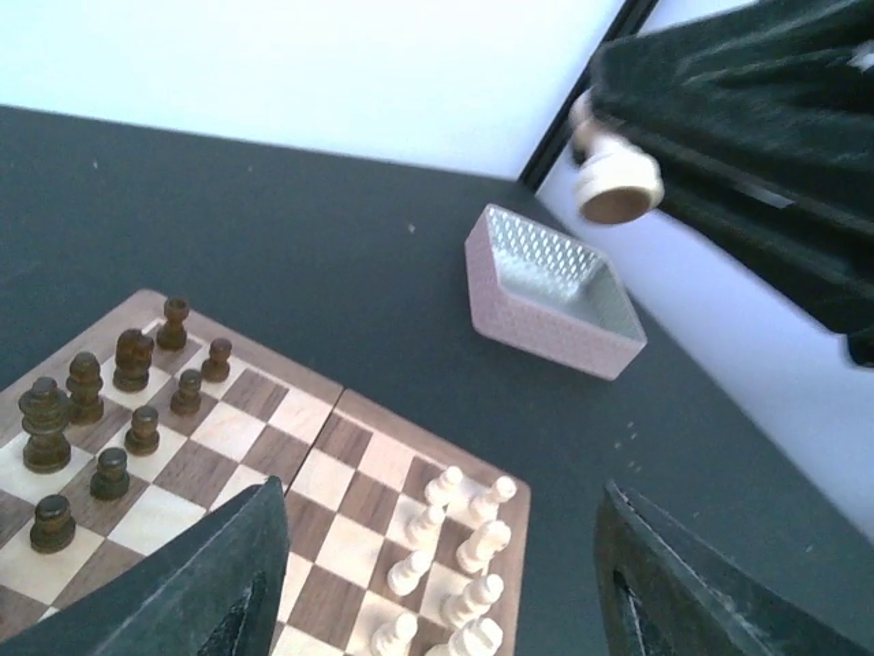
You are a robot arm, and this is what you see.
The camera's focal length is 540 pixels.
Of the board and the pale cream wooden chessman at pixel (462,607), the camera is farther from the board.
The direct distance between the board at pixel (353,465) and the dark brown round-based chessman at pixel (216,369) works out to 10 cm.
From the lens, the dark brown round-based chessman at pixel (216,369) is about 31 cm away.
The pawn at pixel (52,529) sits 21 cm from the camera.
